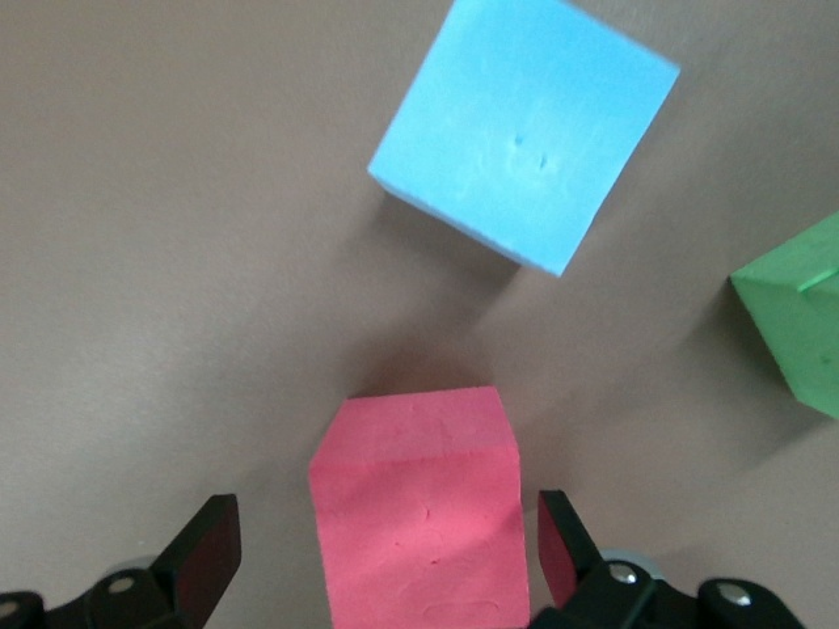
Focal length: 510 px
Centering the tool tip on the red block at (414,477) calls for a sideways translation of 0.8 cm right.
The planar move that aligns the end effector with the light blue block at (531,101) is 3.9 cm right and 11.8 cm up.
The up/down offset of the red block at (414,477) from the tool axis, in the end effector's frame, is 1.5 cm up.
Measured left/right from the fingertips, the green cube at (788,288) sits 12.8 cm right.
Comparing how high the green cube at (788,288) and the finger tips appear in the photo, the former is higher.
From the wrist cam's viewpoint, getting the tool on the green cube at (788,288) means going up.
